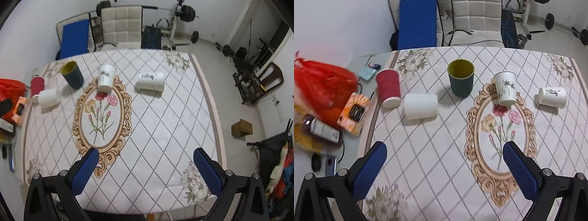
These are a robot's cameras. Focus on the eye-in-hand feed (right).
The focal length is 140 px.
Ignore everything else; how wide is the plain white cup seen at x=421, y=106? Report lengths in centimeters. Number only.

9.4

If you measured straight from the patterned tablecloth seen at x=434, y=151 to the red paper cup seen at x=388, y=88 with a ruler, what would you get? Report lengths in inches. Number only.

9.3

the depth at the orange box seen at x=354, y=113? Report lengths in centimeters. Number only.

40.5

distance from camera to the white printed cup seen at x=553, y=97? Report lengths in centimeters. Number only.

33.6

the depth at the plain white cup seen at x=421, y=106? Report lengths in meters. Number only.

0.376

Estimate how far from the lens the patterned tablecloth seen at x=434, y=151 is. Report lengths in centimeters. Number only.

37.2

